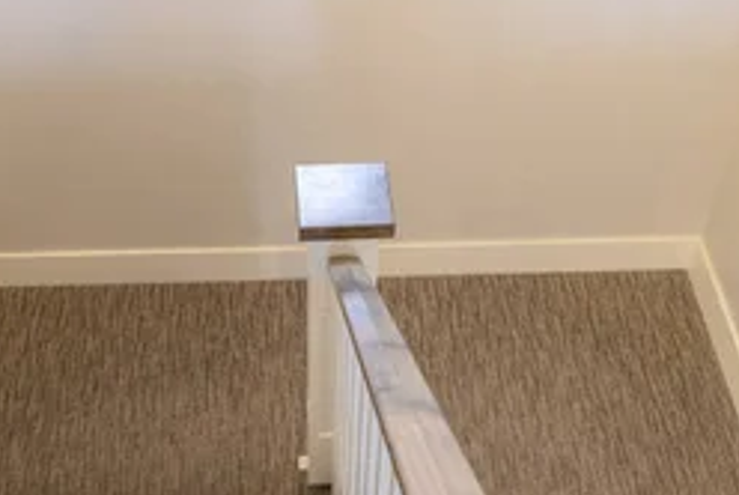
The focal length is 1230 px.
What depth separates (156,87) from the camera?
3018 mm

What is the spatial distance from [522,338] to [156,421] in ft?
3.24

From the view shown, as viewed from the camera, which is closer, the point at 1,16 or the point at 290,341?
the point at 1,16

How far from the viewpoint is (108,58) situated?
294 cm

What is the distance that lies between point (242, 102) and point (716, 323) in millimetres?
1353

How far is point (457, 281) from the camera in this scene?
11.3 feet

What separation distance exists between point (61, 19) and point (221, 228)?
2.51 ft

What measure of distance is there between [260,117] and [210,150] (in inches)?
6.7

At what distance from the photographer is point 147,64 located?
117 inches

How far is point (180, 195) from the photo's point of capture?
3.27m

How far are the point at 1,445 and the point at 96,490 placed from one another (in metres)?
0.30

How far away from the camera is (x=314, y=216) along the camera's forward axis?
6.08ft

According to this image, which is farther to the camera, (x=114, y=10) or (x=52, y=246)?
(x=52, y=246)

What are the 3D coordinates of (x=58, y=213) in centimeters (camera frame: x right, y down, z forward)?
(-84, -9, 330)

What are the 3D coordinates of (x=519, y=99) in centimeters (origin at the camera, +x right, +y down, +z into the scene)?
(37, -36, 312)

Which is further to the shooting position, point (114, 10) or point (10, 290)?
point (10, 290)

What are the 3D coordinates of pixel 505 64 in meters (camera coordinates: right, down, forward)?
(0.32, -0.44, 3.04)

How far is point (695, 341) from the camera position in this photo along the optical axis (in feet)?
10.8

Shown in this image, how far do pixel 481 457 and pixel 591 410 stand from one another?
334mm

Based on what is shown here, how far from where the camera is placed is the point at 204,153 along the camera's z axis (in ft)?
10.4

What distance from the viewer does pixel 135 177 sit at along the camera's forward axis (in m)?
3.22
